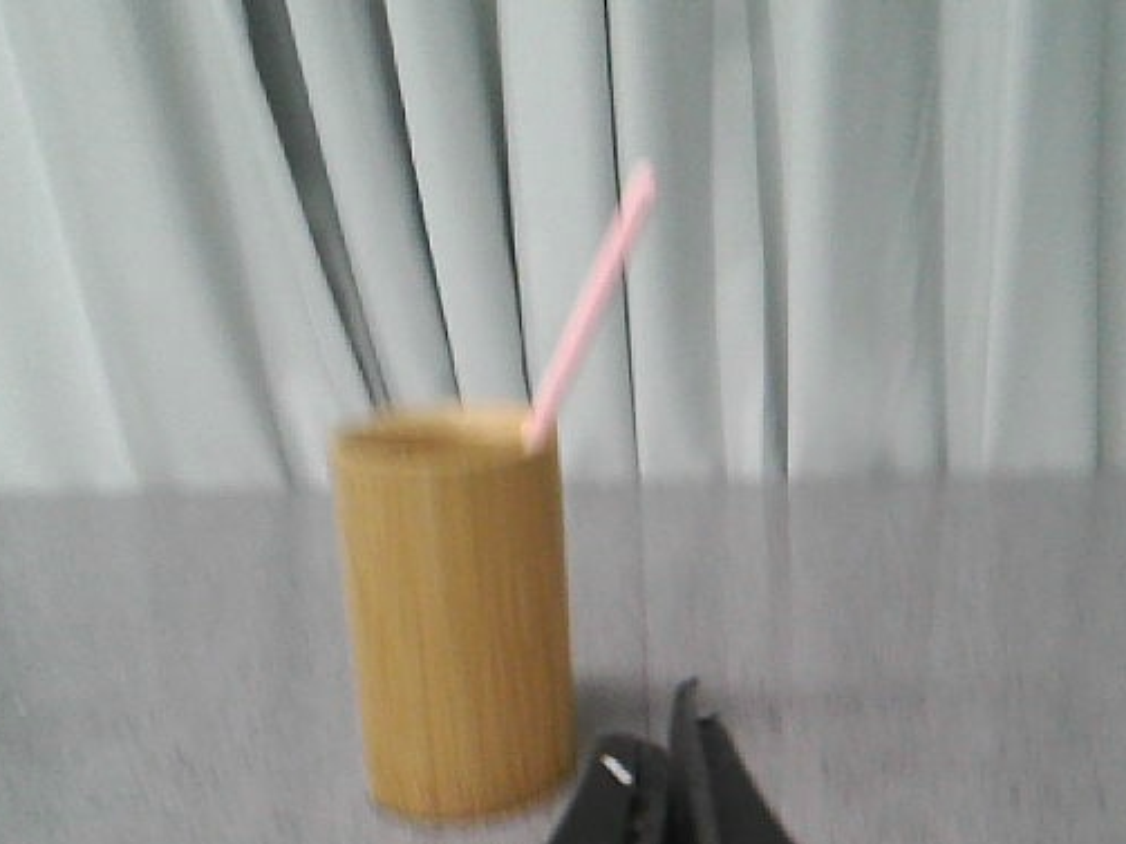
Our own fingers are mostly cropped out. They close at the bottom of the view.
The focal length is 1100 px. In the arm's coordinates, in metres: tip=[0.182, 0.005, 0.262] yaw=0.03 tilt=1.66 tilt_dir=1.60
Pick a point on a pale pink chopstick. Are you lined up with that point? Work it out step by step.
Pale pink chopstick: at (563, 359)
Where the gripper would land, going straight down: below the picture
Offset right in the picture ≈ -0.032 m
Offset up in the picture ≈ 0.274 m
Picture right, in the arm's axes = (cos(yaw), sin(yaw)) = (cos(0.03), sin(0.03)) = (1.000, 0.030)
Picture up, in the arm's axes = (-sin(yaw), cos(yaw)) = (-0.030, 1.000)
Move = offset right × picture right + offset up × picture up = -0.032 × (1.000, 0.030) + 0.274 × (-0.030, 1.000) = (-0.040, 0.273) m
Goal = tip + move = (0.182, 0.005) + (-0.040, 0.273) = (0.142, 0.278) m
Distance to move = √((-0.040)² + 0.273²) = 0.276 m
Lined up (within 0.02 m)? 0.276 ≥ 0.02, so no
